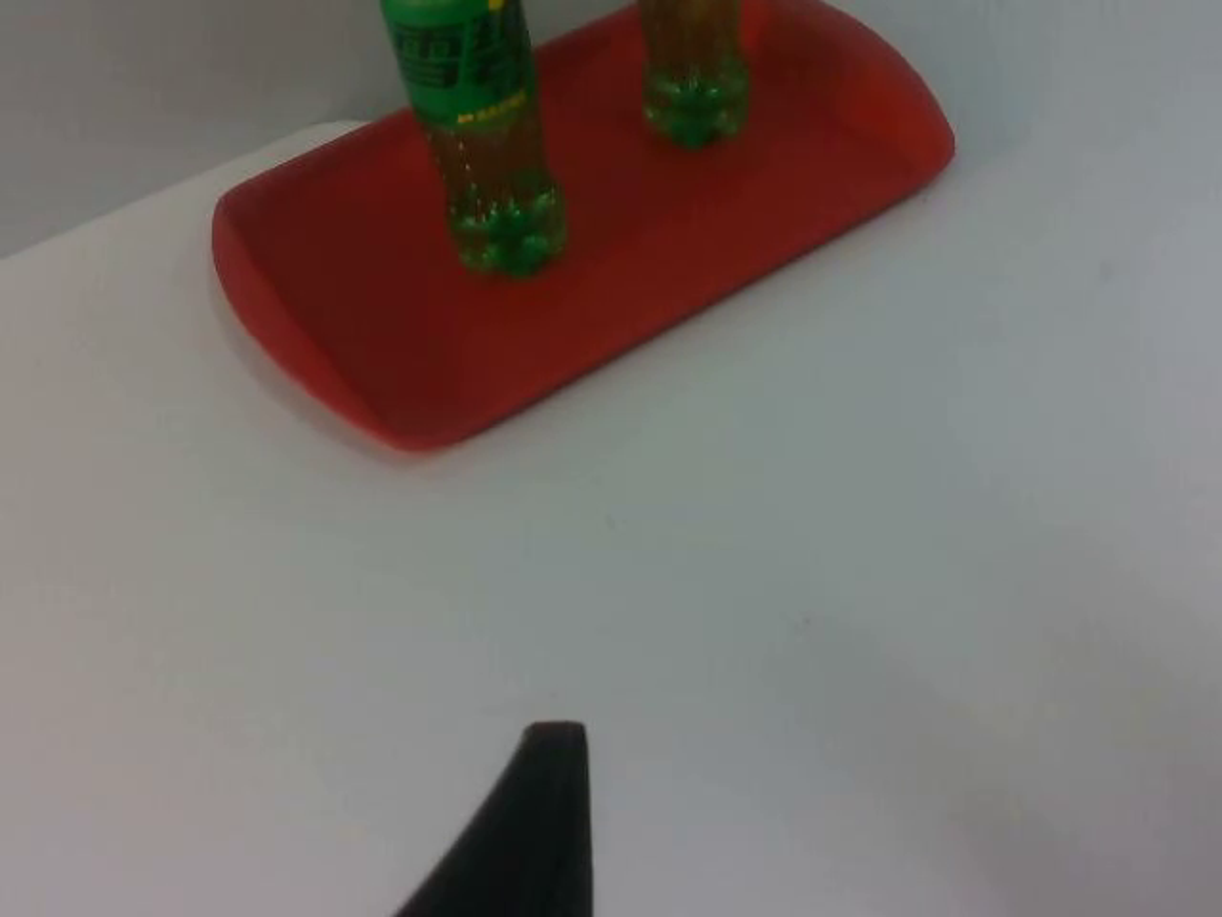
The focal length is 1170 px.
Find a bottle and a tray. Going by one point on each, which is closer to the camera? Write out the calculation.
Bottle: at (461, 48), depth ≈ 50.8 cm
Tray: at (340, 272), depth ≈ 63.6 cm
Comparison: 50.8 < 63.6
Closer to the camera: bottle
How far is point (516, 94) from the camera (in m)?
0.538
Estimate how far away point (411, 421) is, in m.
0.547
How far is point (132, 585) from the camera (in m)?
0.518
